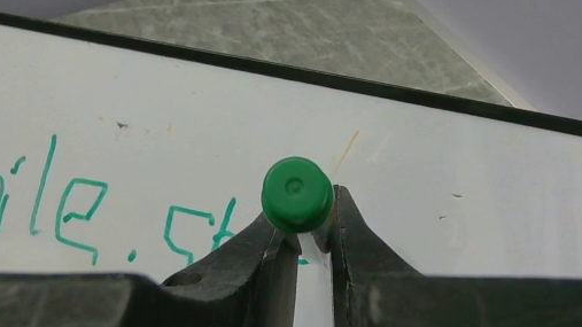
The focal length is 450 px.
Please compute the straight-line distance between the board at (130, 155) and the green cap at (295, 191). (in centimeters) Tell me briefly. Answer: Between the board at (130, 155) and the green cap at (295, 191), the distance is 13.1 cm.
